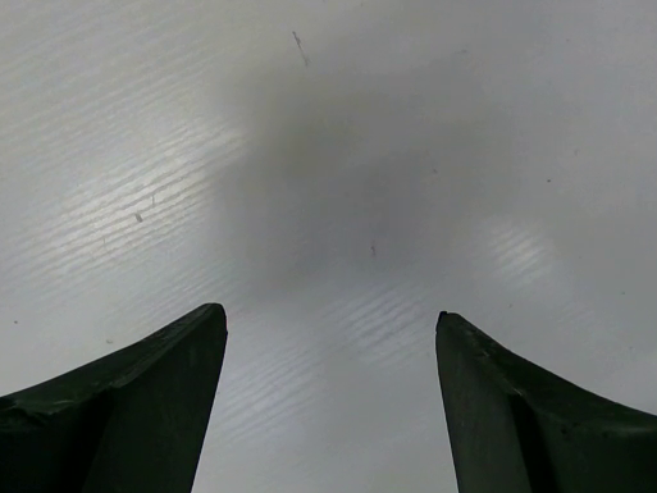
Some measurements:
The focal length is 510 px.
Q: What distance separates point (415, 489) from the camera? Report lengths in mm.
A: 297 mm
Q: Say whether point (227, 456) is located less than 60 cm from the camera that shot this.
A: yes
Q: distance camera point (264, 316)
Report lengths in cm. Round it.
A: 26 cm
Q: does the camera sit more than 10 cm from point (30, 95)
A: yes
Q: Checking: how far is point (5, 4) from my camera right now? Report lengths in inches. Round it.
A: 9 in
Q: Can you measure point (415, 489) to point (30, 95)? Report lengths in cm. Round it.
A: 29 cm
